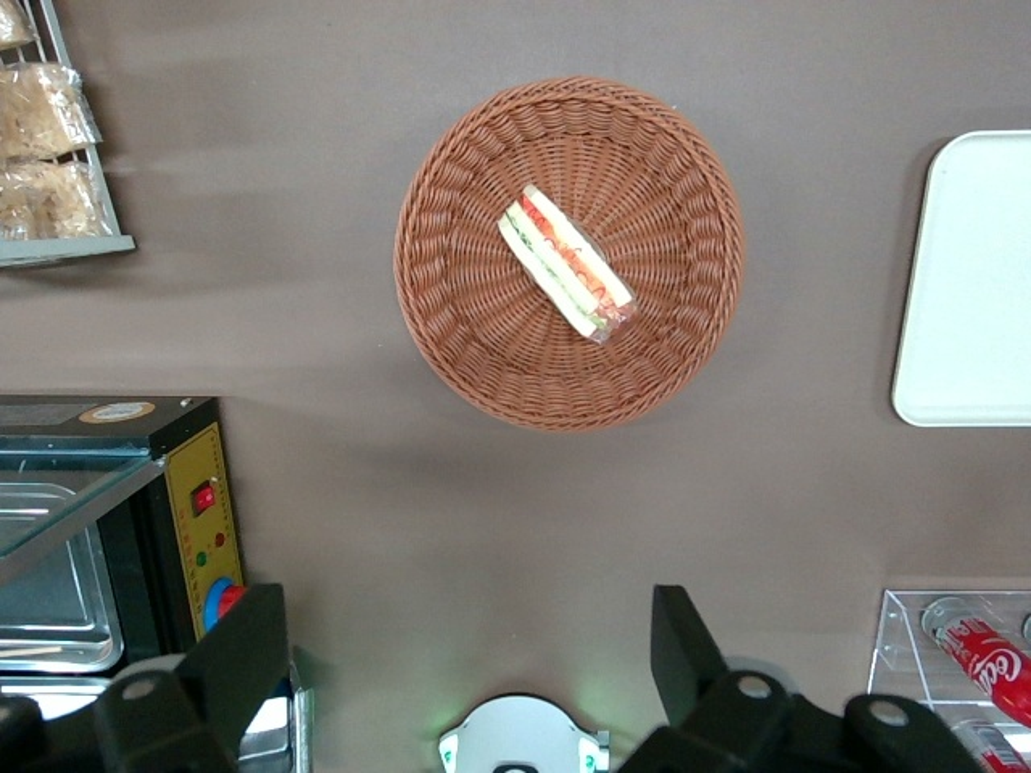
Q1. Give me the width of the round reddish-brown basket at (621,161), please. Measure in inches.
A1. 11.3 inches

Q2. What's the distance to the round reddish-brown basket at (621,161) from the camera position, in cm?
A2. 54.0 centimetres

